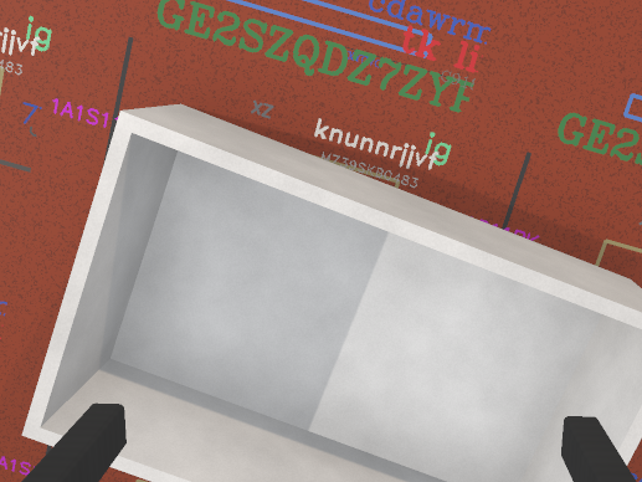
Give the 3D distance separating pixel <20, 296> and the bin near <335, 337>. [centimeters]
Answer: 15.8cm
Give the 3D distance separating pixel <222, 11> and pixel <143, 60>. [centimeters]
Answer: 4.3cm
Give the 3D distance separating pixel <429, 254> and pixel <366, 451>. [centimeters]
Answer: 10.9cm
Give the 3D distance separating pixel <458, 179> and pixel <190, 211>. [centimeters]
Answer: 12.8cm
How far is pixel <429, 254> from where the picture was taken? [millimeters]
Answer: 313mm
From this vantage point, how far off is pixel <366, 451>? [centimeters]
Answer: 34.1cm
